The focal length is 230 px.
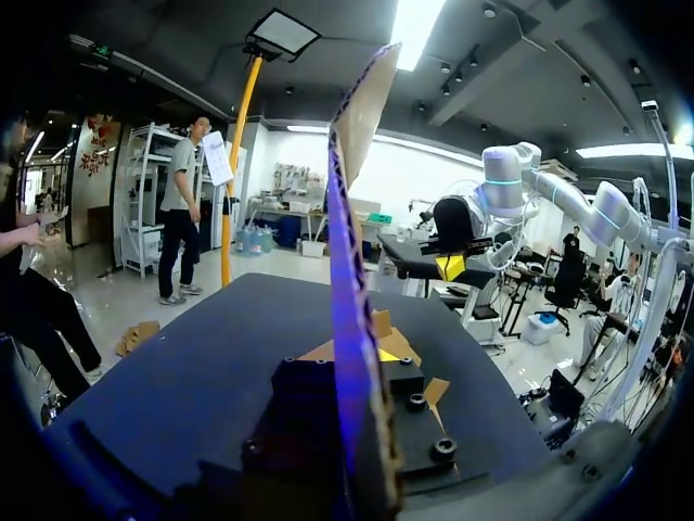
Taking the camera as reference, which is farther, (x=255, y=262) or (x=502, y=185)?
(x=255, y=262)

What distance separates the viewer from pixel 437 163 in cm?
457.9

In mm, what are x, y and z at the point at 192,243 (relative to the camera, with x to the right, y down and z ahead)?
(-1454, -100, 1774)

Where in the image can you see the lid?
[348,218]

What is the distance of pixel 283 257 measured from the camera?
378.5 cm

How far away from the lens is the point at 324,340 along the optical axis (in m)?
0.430

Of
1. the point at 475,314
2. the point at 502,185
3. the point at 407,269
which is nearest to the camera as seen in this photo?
the point at 502,185

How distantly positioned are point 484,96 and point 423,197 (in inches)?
100.50

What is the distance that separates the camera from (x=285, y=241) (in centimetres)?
445.3

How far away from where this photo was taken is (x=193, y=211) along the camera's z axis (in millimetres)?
1516

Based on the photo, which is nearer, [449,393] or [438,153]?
[449,393]

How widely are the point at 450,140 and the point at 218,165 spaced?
475.9 cm

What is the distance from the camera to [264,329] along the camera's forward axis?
0.427 meters

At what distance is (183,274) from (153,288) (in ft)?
1.591

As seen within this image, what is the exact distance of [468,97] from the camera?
8.199 ft

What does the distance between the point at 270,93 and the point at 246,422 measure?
5704 millimetres

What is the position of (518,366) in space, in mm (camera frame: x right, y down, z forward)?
(1472, 969, 1396)

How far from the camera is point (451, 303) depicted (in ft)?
6.637
